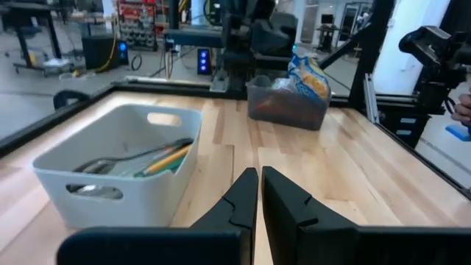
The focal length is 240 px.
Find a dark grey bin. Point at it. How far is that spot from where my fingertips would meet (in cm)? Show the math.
Where the fingertips would meet: pixel (259, 176), depth ~ 11.0 cm
Dark grey bin: pixel (287, 110), depth ~ 55.6 cm
Forward = object depth - fingertip depth = 55.6 - 11.0 = 44.6 cm
Right of the fingertips ~ 10.6 cm
Down from the fingertips ~ -7.5 cm
Straight-line distance = sqrt(forward**2 + right**2 + down**2) = sqrt(44.6**2 + 10.6**2 + (-7.5)**2) = 46.5 cm
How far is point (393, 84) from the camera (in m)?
3.915
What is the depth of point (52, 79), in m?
3.763
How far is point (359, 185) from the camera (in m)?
0.374
